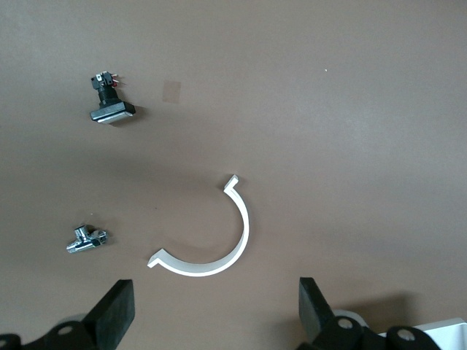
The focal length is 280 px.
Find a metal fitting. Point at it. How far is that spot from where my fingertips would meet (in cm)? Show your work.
Where the fingertips would meet: pixel (218, 285), depth ≈ 16.4 cm
Metal fitting: pixel (86, 240), depth ≈ 42.8 cm
Forward = object depth - fingertip depth = 42.8 - 16.4 = 26.4 cm
Right of the fingertips ≈ -21.7 cm
Down from the fingertips ≈ 3.3 cm
Distance = √(forward² + right² + down²) = √(26.4² + (-21.7)² + 3.3²) = 34.3 cm
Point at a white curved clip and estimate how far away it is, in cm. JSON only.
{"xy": [182, 267], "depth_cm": 44.6}
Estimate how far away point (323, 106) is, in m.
0.402
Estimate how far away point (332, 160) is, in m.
0.420
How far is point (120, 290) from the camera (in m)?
0.135
